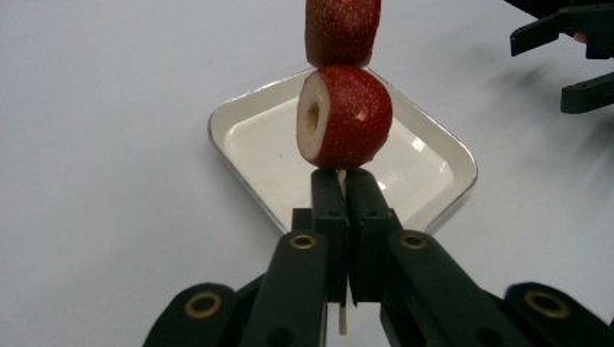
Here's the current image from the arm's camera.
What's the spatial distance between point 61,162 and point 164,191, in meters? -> about 0.068 m
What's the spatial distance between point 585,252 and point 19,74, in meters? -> about 0.425 m
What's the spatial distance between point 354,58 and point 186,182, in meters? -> about 0.143 m
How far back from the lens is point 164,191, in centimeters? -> about 19.4 cm
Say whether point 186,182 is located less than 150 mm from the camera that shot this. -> no
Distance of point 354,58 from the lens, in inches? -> about 3.8 in
